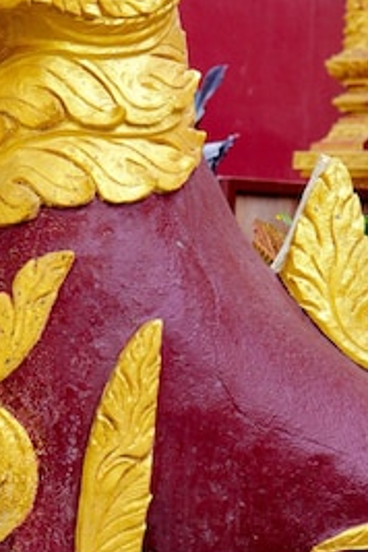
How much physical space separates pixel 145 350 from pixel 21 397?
0.18m

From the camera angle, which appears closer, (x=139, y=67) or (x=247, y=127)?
(x=139, y=67)

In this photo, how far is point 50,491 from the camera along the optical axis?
234 centimetres

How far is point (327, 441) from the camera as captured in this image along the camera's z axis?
2410 millimetres

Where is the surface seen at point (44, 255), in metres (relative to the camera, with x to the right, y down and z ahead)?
(-0.19, -0.03, 2.37)

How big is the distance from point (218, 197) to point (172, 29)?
0.26 metres

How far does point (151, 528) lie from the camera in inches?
94.2

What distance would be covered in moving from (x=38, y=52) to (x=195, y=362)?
488mm

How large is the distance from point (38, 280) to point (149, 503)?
343mm

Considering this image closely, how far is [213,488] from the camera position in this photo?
7.83 ft

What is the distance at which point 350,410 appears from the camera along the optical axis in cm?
244

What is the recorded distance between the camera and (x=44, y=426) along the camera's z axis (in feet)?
7.68

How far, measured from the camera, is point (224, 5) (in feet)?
32.2

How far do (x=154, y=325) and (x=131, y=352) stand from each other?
0.16 feet

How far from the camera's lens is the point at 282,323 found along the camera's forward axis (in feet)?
8.09

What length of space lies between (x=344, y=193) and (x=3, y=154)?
0.51m

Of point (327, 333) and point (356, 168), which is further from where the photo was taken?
point (356, 168)

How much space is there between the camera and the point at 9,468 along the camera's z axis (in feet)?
7.62

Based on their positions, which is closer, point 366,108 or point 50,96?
point 50,96

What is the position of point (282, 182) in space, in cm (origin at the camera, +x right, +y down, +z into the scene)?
(37, -35, 654)

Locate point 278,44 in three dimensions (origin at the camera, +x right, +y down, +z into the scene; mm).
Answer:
(529, -1303, 9663)
